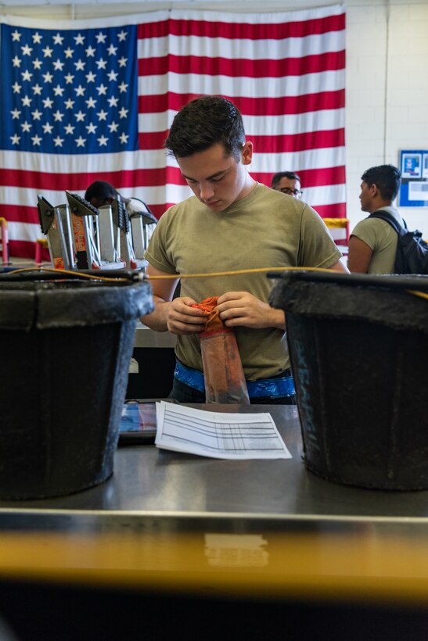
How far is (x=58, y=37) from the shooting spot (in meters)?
5.88

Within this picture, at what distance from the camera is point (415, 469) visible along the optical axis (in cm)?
69

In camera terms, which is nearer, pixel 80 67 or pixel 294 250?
pixel 294 250

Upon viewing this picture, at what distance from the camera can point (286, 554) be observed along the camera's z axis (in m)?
0.64

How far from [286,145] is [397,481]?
17.7 feet

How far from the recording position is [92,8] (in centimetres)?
599

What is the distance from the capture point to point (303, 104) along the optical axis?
567 cm

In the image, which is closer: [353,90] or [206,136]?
[206,136]

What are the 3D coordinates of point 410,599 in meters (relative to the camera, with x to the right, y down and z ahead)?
(0.22, 0.31, 0.64)

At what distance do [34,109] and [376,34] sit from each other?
11.5ft

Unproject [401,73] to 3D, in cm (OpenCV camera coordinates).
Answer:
(184, -242, 567)

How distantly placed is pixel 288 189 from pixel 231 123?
262 cm

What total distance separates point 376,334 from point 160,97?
18.7 ft

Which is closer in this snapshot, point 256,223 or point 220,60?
point 256,223

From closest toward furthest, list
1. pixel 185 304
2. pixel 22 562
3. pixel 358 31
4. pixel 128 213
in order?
pixel 22 562
pixel 185 304
pixel 128 213
pixel 358 31

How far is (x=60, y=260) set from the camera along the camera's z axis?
7.85 ft

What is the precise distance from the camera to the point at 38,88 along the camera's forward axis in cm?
594

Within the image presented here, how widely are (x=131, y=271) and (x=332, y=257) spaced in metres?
0.91

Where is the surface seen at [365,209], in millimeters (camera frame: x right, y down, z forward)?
(953, -699, 3658)

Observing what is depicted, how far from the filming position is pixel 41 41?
5.88m

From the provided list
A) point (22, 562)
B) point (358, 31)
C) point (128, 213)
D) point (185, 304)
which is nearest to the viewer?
point (22, 562)

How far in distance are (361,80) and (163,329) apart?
16.2 feet

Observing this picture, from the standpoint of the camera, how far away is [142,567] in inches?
25.2
